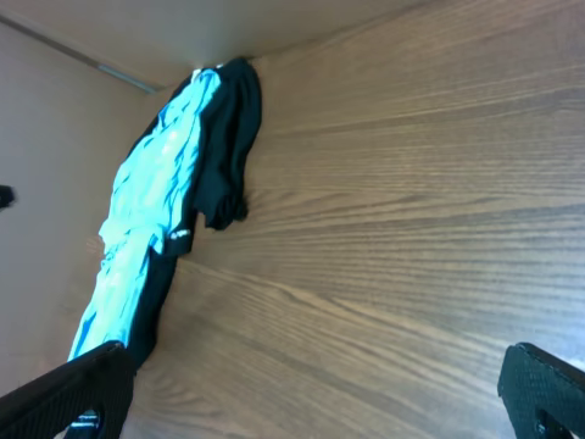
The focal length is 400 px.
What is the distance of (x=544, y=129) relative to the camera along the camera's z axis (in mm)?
326

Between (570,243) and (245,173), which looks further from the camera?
(245,173)

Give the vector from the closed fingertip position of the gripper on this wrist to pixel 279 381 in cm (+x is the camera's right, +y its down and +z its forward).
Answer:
(-1.9, 14.1, 33.7)

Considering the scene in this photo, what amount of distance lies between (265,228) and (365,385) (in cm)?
24.6

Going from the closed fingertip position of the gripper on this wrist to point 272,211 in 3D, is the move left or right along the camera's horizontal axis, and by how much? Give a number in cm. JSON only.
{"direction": "left", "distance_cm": 3.2}

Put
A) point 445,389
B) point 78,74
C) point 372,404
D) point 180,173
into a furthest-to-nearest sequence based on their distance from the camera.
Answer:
point 78,74 > point 180,173 > point 372,404 > point 445,389

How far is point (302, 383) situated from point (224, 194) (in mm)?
275

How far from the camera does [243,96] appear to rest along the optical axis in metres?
0.664

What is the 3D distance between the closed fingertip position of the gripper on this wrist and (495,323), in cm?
26.5

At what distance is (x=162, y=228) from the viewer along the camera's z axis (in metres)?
0.668

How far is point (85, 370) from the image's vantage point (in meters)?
0.079

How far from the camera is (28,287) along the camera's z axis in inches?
35.66

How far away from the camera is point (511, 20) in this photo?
383 millimetres

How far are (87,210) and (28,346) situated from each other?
0.327 metres

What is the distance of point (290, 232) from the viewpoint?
1.634ft

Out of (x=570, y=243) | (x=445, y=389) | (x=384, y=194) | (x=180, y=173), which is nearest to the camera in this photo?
(x=570, y=243)

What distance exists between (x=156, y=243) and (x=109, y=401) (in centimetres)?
60.1

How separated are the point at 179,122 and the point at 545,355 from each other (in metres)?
0.784

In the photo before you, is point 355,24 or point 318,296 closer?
point 318,296

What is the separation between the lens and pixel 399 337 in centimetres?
35.5

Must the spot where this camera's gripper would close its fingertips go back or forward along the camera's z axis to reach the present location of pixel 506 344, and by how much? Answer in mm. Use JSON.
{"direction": "forward", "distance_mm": 199}

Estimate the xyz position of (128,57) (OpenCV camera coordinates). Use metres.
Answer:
(-0.342, -0.338, 0.845)

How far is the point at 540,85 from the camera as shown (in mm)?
340

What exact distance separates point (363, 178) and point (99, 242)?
69.2cm

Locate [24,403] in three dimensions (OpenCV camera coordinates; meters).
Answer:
(-0.043, 0.029, 0.065)

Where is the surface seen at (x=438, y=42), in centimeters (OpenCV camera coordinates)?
(16.6, -20.2, 43.8)

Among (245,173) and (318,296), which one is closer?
(318,296)
